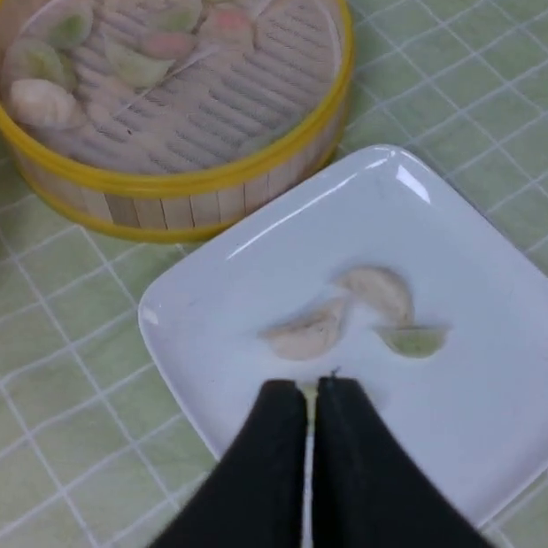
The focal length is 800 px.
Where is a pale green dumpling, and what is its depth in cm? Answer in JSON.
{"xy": [70, 31], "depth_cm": 59.3}
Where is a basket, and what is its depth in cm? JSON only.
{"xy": [157, 208], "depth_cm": 51.3}
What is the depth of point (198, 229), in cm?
54.1
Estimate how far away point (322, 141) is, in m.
0.549
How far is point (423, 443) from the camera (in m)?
0.478
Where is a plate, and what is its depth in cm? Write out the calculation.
Pixel: (487, 407)
Endpoints: (239, 223), (513, 497)
Apparent span = √((513 − 239)² + (497 − 223)²) = 387 px
Physical span ≈ 23.9 cm
Depth = focal length × physical span / apparent span = 800 × 23.9 / 387 = 49.4 cm
